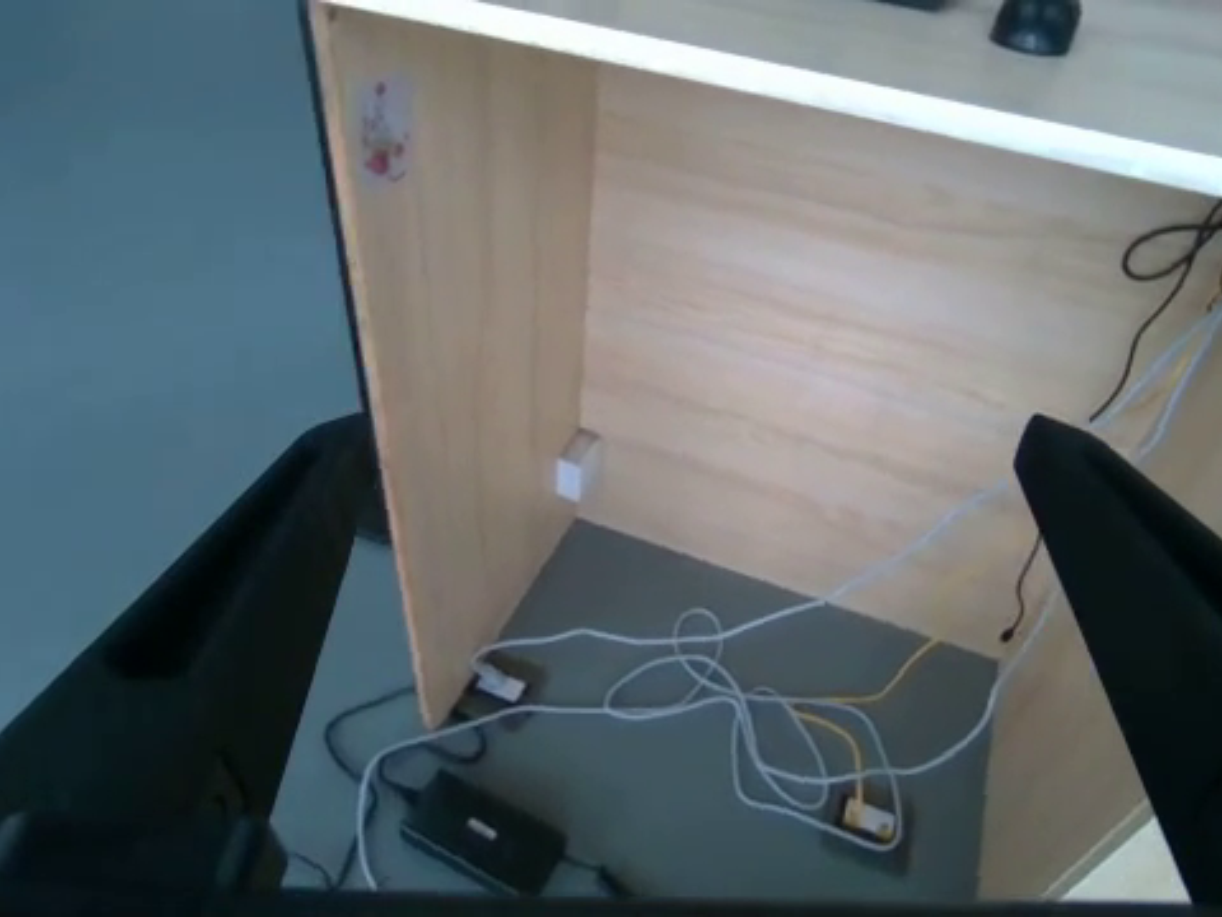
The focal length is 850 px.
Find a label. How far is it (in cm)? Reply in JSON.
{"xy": [383, 98], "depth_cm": 63.1}
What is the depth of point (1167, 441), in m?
0.93
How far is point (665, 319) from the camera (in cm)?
113.8
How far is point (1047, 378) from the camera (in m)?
1.01
